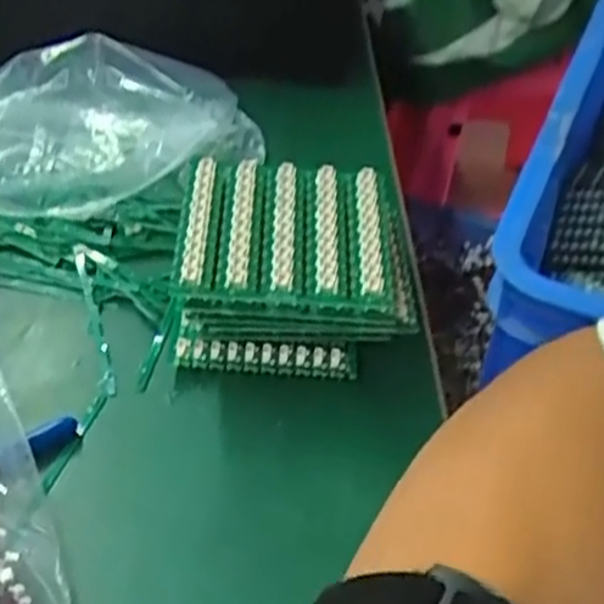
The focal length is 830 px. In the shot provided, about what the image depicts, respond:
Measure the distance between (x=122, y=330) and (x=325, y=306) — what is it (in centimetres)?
10.5

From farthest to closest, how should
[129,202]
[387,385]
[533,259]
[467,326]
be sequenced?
[467,326] > [533,259] > [129,202] > [387,385]

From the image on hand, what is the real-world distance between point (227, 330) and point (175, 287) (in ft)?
0.101

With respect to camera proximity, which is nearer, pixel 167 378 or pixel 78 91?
pixel 167 378

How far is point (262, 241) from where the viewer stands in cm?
35.0

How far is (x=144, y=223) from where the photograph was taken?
0.426m

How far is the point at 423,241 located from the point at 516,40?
37.2 centimetres

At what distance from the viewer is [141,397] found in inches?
14.15

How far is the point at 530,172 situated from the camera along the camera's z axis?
1.837ft

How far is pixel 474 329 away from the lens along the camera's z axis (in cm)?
84.4

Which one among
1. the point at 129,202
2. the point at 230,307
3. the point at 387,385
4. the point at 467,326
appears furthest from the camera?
the point at 467,326

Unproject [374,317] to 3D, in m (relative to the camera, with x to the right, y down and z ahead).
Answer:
(0.029, 0.006, 0.337)

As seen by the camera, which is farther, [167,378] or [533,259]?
[533,259]

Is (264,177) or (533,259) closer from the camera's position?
(264,177)

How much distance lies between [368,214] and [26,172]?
20.2cm

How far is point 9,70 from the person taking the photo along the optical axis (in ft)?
1.424

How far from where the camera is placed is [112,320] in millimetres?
385

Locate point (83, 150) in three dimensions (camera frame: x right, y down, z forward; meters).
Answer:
(-0.117, -0.081, 0.443)

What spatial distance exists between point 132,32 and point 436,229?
0.540m

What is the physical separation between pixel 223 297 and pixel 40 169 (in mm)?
169

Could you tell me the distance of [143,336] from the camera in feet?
1.250

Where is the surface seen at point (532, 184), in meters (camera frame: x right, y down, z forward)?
(0.153, -0.078, 0.561)

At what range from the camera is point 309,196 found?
0.373 metres
